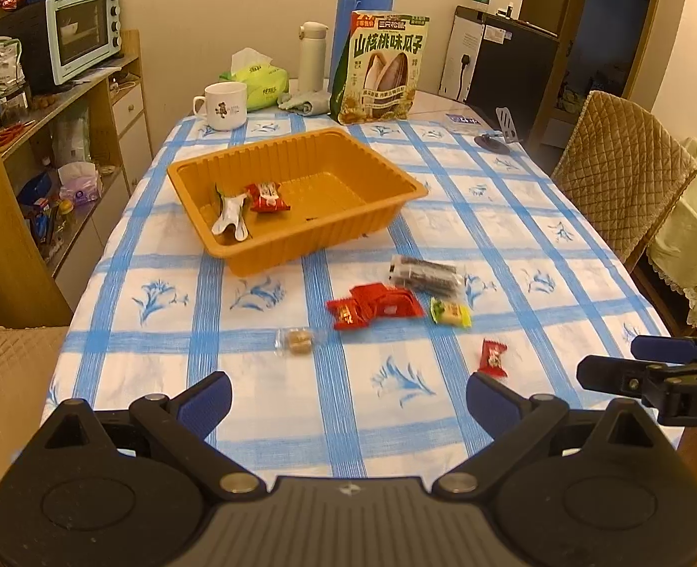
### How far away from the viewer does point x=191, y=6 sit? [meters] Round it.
1.00

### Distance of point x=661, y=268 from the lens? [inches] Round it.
59

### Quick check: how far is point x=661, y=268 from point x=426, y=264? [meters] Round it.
1.96

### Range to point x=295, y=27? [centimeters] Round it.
113

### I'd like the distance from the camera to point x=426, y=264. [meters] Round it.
0.41

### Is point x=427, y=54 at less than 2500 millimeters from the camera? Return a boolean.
True

